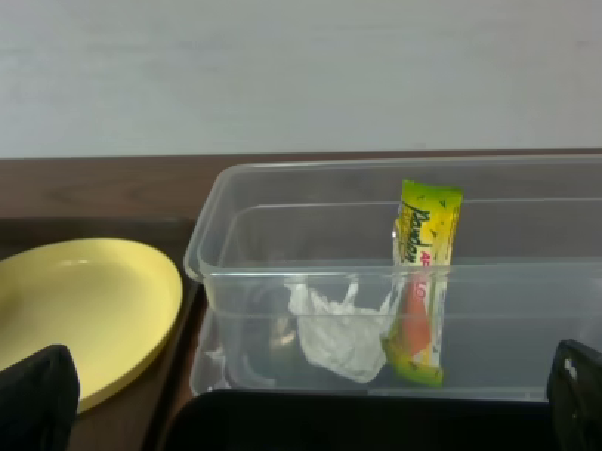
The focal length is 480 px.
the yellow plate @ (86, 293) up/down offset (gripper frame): 148 millimeters down
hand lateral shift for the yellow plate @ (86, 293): 175 millimeters left
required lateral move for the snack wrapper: right
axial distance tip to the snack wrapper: 219 millimeters
